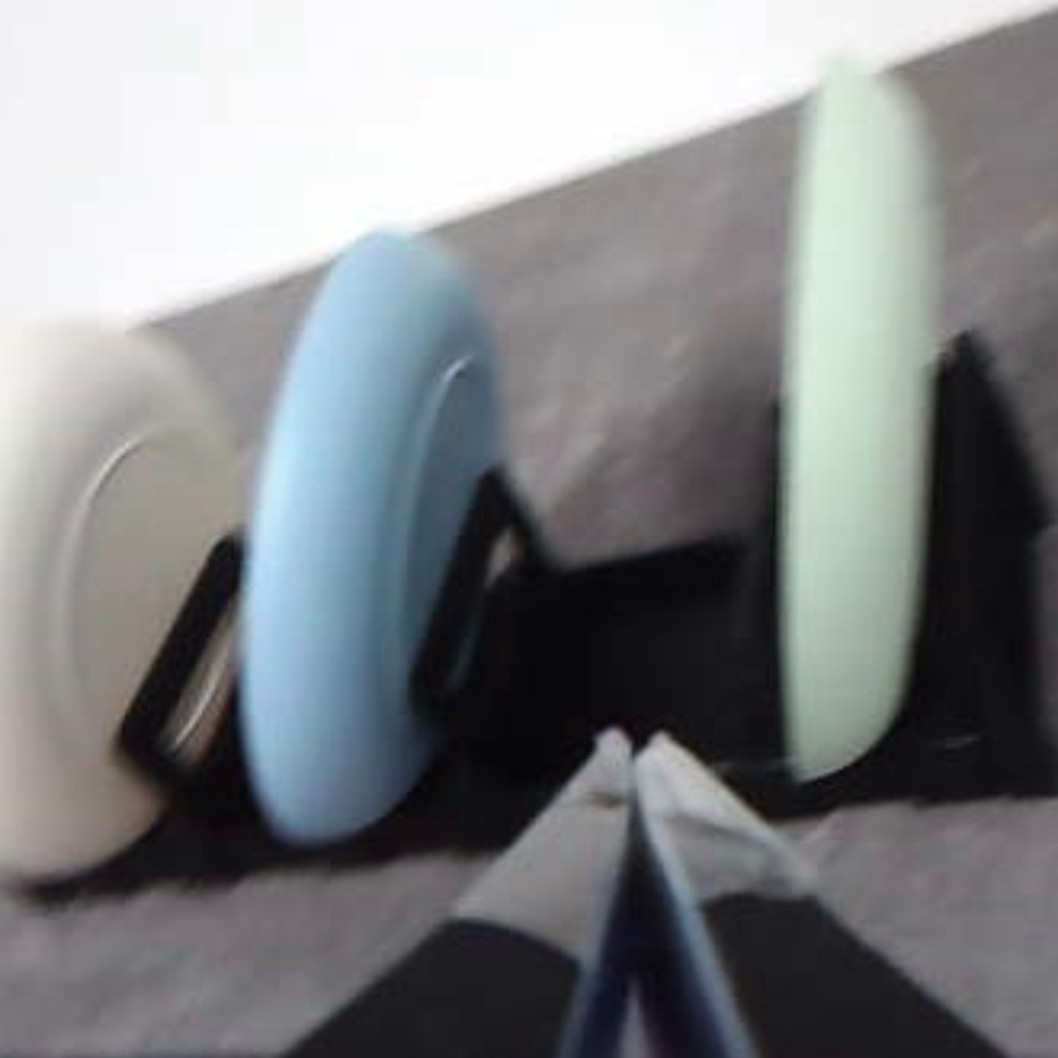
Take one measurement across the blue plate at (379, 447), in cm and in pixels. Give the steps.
Real size ≈ 18.2 cm
Opposite edges: (293, 841), (429, 241)
Size in pixels = √((429 - 293)² + (841 - 241)²) = 615 px
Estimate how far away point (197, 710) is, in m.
0.537
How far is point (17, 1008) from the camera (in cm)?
53.1
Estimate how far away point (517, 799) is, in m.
0.465
